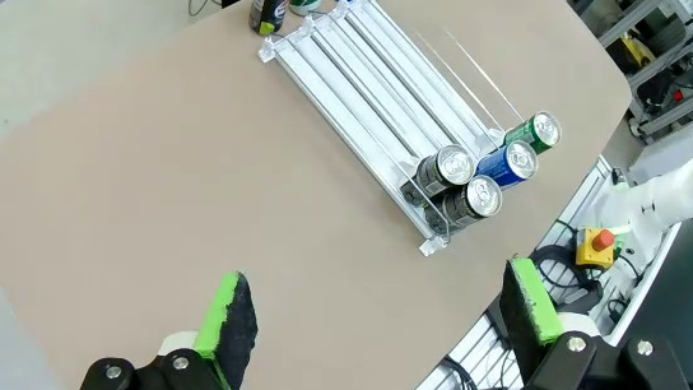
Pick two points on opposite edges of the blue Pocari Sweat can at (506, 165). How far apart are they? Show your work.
Physical size ≈ 5.0 cm
Edge pixels: (498, 149), (515, 183)
Size in pixels = √((515 - 498)² + (183 - 149)²) = 38 px
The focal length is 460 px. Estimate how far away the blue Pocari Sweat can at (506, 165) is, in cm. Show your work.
Distance from the camera = focal length × physical size / size in pixels = 460 × 5.0 / 38 = 60.5 cm
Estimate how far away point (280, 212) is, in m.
0.590
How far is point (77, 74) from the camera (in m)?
1.442
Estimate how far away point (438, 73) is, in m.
0.748
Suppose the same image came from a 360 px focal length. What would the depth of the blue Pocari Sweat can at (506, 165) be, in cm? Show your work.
Distance from the camera = focal length × physical size / size in pixels = 360 × 5.0 / 38 = 47.4 cm
